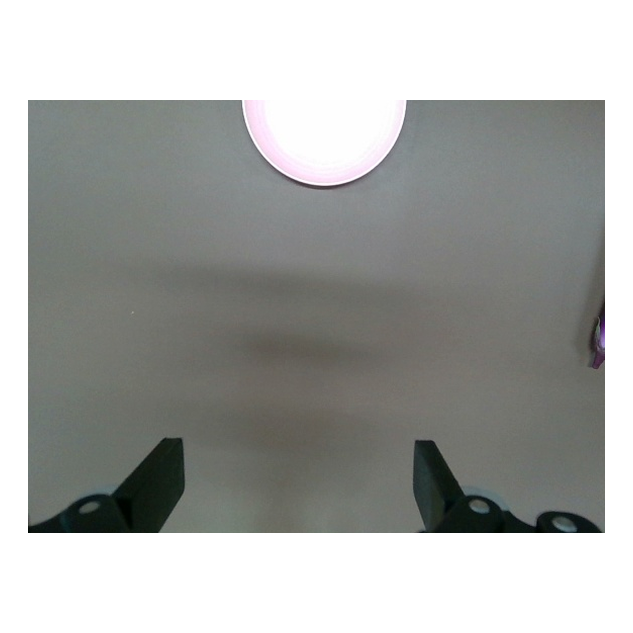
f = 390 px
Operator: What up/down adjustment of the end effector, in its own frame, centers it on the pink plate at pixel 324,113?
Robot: 10.4 in up.
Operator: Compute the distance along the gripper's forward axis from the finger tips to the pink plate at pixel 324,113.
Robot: 13.7 in.
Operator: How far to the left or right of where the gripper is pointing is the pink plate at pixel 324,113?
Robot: 0.3 in to the right.
